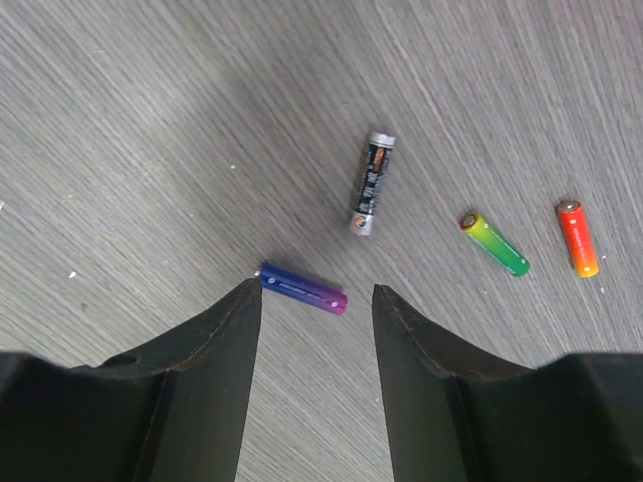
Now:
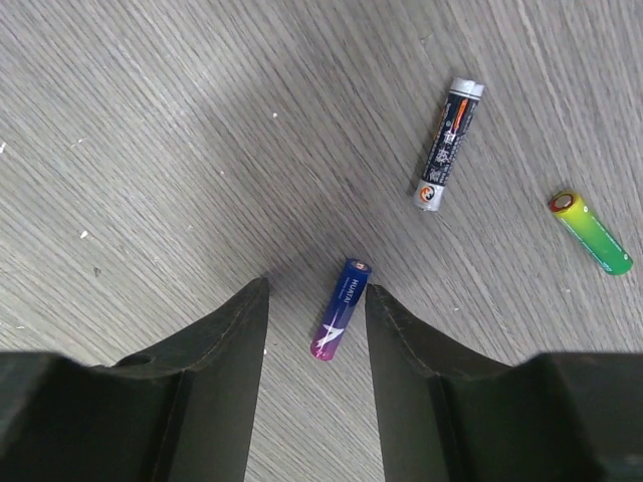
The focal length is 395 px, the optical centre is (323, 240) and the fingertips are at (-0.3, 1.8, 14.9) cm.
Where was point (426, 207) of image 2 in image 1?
[360, 232]
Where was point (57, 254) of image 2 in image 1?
[48, 294]
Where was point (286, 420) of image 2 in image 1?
[260, 428]
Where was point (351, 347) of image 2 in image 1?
[311, 356]
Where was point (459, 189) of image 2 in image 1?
[387, 216]
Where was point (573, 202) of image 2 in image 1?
[476, 220]
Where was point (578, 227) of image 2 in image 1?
[483, 240]
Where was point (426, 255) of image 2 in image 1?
[366, 272]
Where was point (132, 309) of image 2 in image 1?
[116, 338]
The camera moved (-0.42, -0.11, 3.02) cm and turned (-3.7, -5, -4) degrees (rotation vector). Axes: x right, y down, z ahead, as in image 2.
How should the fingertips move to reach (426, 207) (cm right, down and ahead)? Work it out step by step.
Match in image 1: (360, 232)
Lens distortion: small
Corrected for the turn = (360, 232) rotated by (3.7, 5, 4) degrees = (397, 210)
Parallax in x = 397 - 426 = -29 px
Pixels from centre = 397 - 323 = 74 px
Depth = (focal length · move right - pixels from centre · move ahead) / parallax = (395 · (-0.42) - 74 · 3.02) / (-29) = (-165.9 - 223.48) / (-29) = -389.38 / (-29) = 13.4 cm
Right of the camera = (x - centre x) · depth / focal length = (426 - 323) · 13.4 / 395 = 3.5 cm
Down from the camera = (y - centre y) · depth / focal length = (207 - 240) · 13.4 / 395 = -1.1 cm
From the fingertips = (right, down, depth) - fingertips = (3.5, -1.1, 13.4) - (-0.3, 1.8, 14.9) = (3.8, -2.9, -1.5) cm
If I closed now, would that point be between the fingertips? no
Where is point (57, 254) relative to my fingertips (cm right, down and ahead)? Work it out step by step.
Match in image 1: (48, 294)
Lens distortion: small
Corrected for the turn = (48, 294) rotated by (3.7, 5, 4) degrees = (96, 249)
Parallax in x = 96 - 57 = 39 px
Pixels from centre = 96 - 323 = -227 px
Depth = (focal length · move right - pixels from centre · move ahead) / parallax = (395 · (-0.42) - (-227) · 3.02) / 39 = (-165.9 - (-685.54)) / 39 = 519.64 / 39 = 13.3 cm
Right of the camera = (x - centre x) · depth / focal length = (57 - 323) · 13.3 / 395 = -9.0 cm
Down from the camera = (y - centre y) · depth / focal length = (254 - 240) · 13.3 / 395 = 0.5 cm
From the fingertips = (right, down, depth) - fingertips = (-9.0, 0.5, 13.3) - (-0.3, 1.8, 14.9) = (-8.7, -1.3, -1.6) cm
If I closed now, would that point be between the fingertips? no
